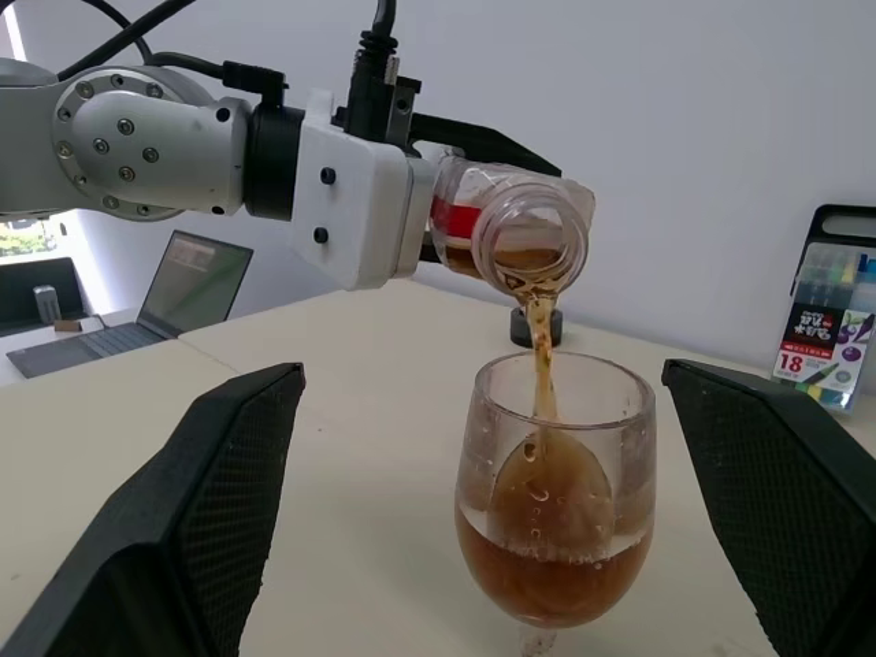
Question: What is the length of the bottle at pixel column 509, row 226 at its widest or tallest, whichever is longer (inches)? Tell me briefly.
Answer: Looks like 2.1 inches.

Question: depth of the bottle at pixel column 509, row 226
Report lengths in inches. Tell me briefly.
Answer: 6.5 inches, roughly.

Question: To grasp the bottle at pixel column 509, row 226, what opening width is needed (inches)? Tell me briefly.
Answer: About 1.5 inches across.

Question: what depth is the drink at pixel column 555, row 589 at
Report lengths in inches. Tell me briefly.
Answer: Maybe 6.5 inches.

